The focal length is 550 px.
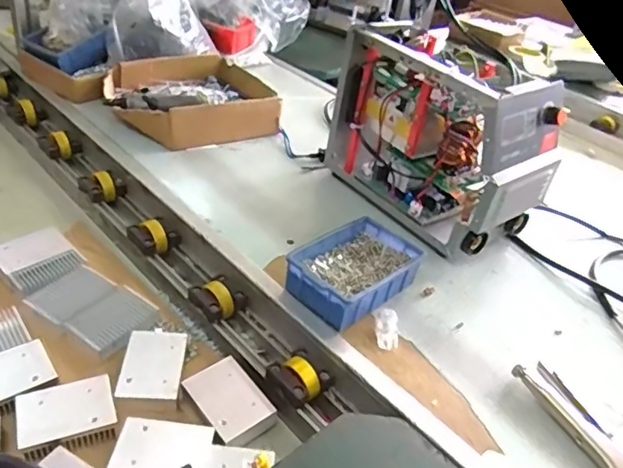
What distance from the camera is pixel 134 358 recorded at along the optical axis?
1.931 feet

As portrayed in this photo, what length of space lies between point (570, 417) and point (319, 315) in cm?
26.7

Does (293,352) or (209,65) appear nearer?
(293,352)

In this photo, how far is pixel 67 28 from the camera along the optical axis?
1011mm

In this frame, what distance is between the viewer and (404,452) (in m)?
0.481

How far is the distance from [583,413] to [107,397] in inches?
18.40

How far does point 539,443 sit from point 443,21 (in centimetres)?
139.0

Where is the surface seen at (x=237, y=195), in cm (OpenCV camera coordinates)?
(-11.0, -5.7, 81.4)

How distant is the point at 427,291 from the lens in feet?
2.194

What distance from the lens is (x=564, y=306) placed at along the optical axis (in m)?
0.682

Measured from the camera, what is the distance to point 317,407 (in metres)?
0.580

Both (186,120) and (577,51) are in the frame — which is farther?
(577,51)

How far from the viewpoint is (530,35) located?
1.672 metres

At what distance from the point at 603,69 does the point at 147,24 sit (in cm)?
116.8

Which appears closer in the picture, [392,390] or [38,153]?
[392,390]

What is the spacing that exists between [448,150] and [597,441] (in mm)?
381

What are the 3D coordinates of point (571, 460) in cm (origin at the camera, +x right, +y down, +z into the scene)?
(23.7, 20.7, 49.8)

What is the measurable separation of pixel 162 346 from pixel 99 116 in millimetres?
493

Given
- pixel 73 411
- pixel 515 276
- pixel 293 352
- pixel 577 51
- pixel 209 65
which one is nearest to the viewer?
pixel 73 411

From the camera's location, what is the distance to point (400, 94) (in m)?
0.716

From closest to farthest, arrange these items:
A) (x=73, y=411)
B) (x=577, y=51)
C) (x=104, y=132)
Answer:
(x=73, y=411)
(x=104, y=132)
(x=577, y=51)

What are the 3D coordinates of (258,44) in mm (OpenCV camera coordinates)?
(-116, -418, 1205)

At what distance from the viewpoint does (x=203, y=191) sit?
32.24 inches
